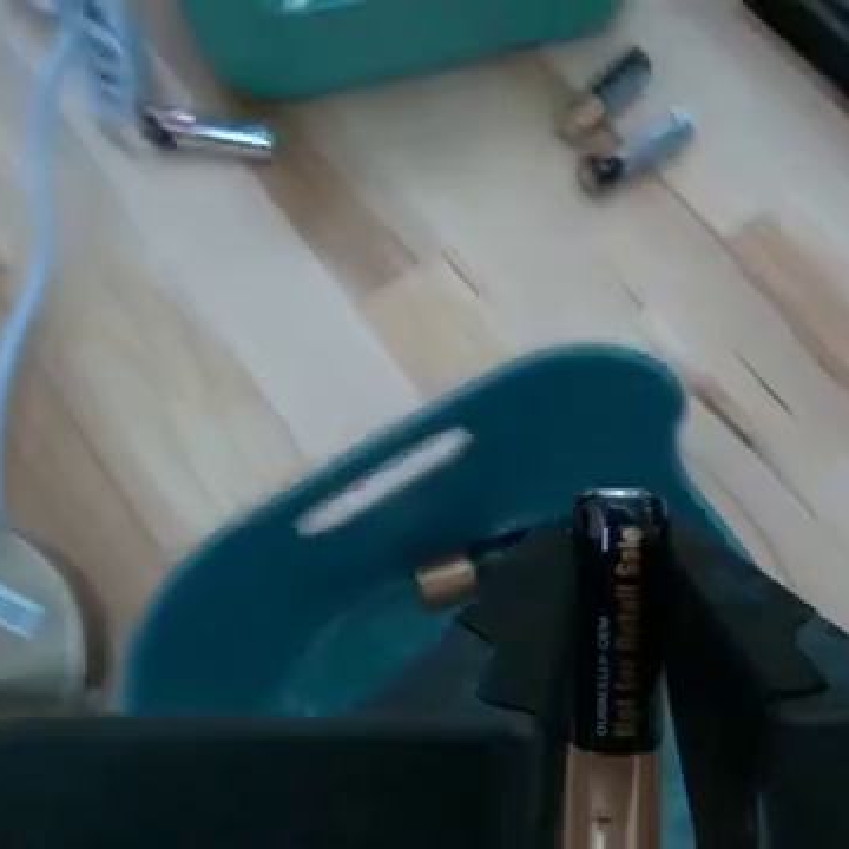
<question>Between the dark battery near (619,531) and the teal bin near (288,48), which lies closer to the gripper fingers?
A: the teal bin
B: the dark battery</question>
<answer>B</answer>
